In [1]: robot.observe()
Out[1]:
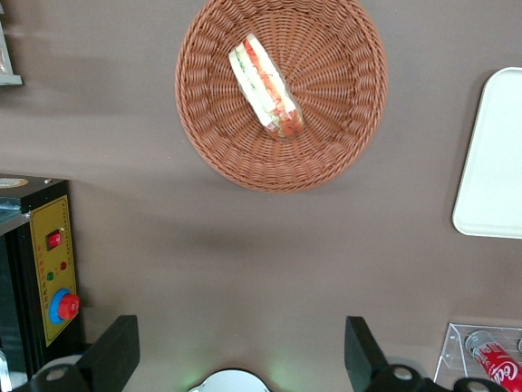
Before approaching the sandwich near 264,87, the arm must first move 6mm to the right and 156mm up.
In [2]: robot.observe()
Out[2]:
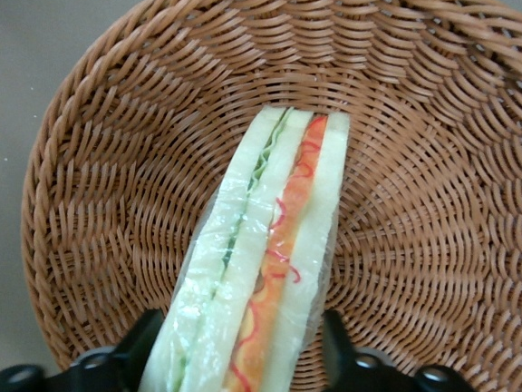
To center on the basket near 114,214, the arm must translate left.
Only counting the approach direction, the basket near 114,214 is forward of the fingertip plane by 61mm.
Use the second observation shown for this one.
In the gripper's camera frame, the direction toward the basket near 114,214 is up.
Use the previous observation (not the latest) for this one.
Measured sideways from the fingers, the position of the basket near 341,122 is 123mm to the right.
